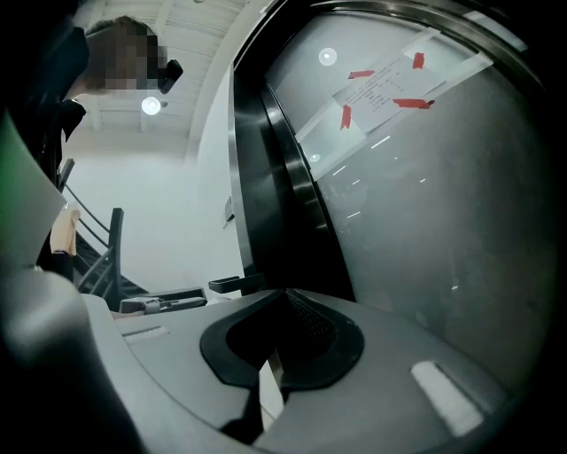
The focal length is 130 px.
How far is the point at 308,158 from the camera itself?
464mm

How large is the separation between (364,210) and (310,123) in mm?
390

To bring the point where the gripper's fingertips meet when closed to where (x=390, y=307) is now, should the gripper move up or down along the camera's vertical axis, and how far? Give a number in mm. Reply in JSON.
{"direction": "down", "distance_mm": 165}

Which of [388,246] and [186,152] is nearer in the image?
[388,246]

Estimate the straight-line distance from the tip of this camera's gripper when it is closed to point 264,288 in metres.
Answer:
0.186

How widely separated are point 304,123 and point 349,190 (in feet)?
1.143

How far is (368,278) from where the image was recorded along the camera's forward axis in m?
0.318

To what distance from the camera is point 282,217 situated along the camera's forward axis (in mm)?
423

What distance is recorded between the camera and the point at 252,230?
0.342 metres

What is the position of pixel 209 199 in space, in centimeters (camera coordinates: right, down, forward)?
(-62.4, -20.2, 101.9)

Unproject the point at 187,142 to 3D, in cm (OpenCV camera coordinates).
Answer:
(-327.3, -275.5, 350.6)

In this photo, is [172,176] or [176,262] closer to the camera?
[176,262]

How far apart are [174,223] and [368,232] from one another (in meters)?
3.724

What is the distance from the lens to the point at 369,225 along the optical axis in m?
0.319

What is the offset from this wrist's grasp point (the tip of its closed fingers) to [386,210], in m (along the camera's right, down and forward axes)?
(0.258, -0.087, 0.178)

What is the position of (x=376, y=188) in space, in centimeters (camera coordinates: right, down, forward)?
(23.6, -9.2, 29.9)

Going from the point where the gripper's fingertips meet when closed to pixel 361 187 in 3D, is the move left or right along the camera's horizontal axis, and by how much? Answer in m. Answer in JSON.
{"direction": "right", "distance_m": 0.217}

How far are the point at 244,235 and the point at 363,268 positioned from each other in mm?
339

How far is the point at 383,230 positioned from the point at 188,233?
3.573 meters

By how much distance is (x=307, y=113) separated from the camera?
1.482 ft

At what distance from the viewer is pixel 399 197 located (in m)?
0.259

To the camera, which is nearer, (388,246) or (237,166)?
(388,246)

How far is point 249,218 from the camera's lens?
1.151ft

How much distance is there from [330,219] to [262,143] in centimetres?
42.0

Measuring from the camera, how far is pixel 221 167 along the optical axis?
74.5cm

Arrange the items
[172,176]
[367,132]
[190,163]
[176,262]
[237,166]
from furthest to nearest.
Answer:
[190,163] > [172,176] > [176,262] > [237,166] > [367,132]

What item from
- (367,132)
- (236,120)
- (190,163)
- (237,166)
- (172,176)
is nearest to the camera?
(367,132)
